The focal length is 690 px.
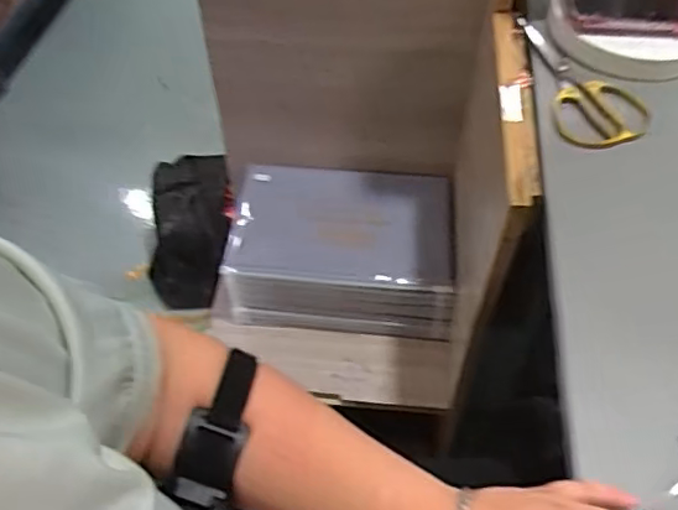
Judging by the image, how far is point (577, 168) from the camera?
593 mm

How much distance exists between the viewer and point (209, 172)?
1.348 metres

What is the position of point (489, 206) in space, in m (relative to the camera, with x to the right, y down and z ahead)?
(0.218, -0.071, 1.003)

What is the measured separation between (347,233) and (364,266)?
6.0 centimetres

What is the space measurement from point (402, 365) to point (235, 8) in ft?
1.639

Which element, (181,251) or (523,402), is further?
(181,251)

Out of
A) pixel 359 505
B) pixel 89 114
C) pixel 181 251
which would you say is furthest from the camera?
pixel 89 114

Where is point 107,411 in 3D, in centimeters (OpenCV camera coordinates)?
(-10.8, 7.3, 32.4)

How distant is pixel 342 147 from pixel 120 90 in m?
1.019

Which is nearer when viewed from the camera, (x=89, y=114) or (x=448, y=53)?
(x=448, y=53)

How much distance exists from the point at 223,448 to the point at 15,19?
5.465 ft

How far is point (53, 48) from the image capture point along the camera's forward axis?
1.838 meters

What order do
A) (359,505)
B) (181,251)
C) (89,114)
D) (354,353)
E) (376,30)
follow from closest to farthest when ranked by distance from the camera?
(359,505) → (376,30) → (354,353) → (181,251) → (89,114)

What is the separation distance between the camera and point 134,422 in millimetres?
350

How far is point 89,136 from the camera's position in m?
1.727

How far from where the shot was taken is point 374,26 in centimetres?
82.6

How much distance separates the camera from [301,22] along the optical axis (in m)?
0.832

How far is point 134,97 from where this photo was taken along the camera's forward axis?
1.751 m

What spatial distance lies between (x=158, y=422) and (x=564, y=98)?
46.9 cm

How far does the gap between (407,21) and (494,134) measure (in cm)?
19.6

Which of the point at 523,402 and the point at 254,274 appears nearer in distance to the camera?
the point at 254,274

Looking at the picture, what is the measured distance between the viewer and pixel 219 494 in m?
0.397

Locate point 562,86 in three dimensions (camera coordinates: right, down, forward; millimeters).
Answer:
(213, -161, 660)
